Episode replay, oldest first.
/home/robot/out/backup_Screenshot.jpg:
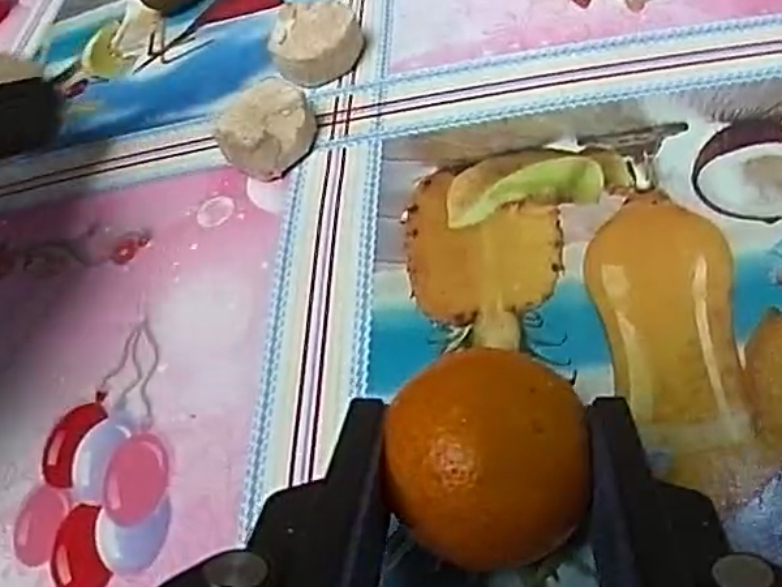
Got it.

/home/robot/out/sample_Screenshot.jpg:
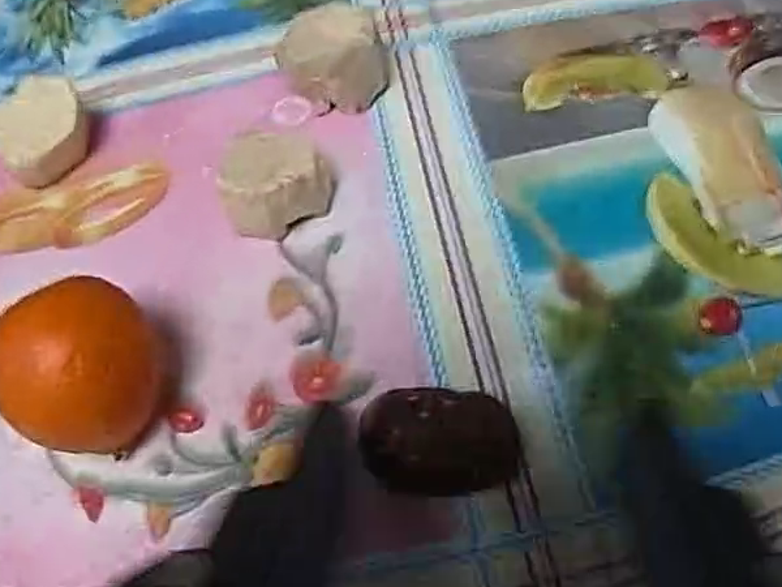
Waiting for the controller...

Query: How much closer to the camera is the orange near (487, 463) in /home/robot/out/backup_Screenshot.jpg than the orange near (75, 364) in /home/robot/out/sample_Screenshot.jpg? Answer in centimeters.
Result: 2.1
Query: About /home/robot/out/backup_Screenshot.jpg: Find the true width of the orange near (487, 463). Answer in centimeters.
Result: 2.6
